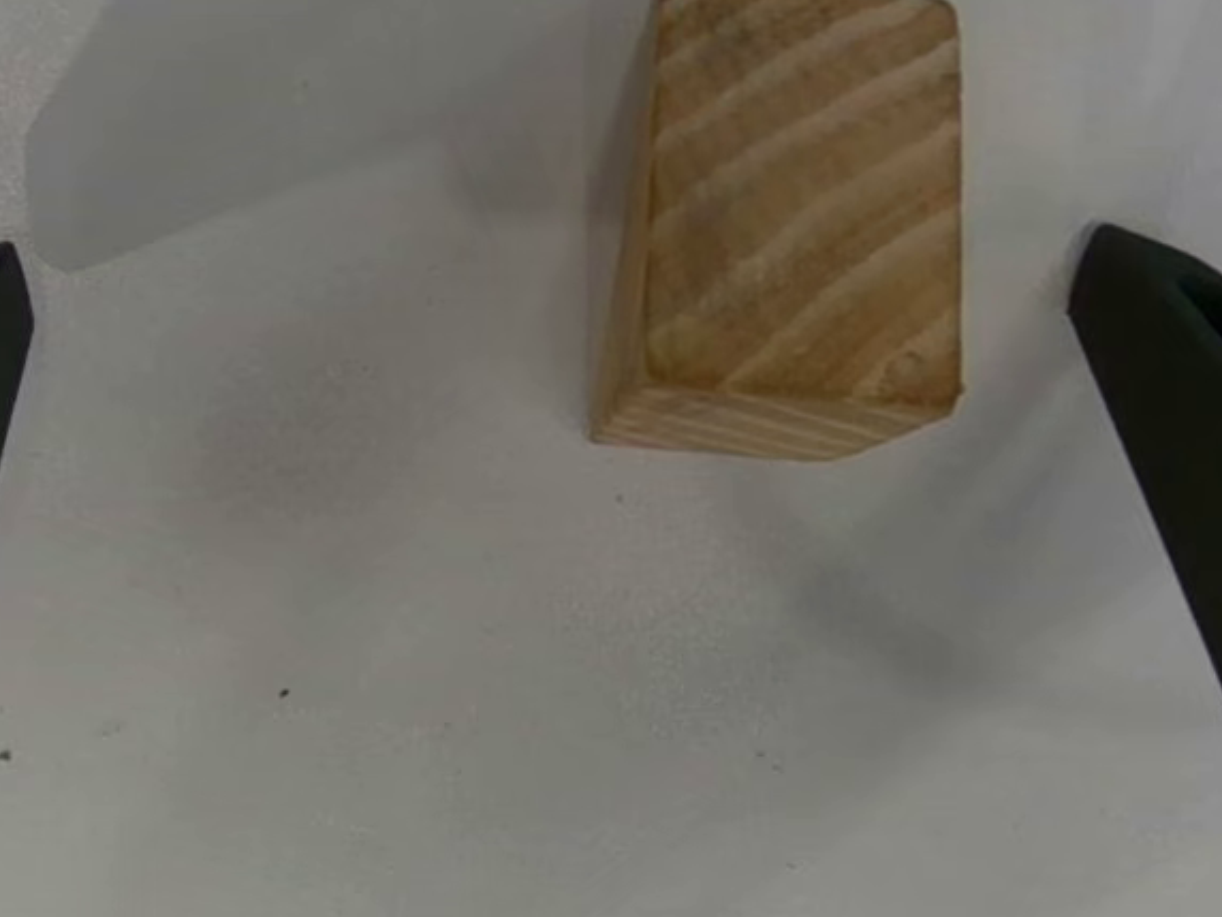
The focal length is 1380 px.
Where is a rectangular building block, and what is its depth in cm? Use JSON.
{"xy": [780, 321], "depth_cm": 10.8}
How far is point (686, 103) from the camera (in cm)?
11.1
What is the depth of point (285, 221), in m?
0.13
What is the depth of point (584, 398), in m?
0.14
